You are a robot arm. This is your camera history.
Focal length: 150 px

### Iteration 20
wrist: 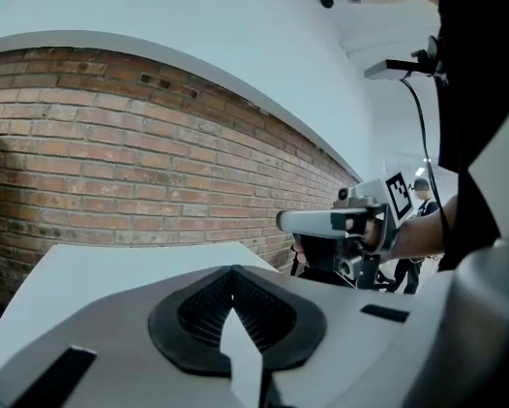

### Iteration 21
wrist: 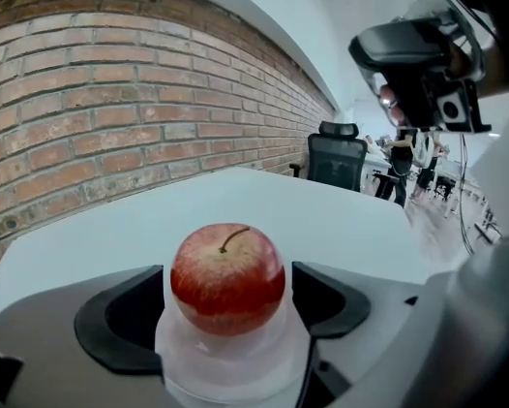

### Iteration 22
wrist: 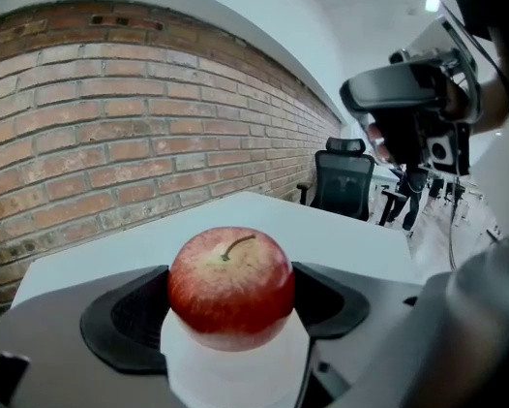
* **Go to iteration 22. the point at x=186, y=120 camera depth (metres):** 0.384
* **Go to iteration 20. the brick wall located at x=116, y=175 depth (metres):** 0.347
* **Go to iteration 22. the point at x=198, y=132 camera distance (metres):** 0.428
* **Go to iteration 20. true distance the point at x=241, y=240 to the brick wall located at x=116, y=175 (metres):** 0.628
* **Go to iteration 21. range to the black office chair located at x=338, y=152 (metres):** 1.135
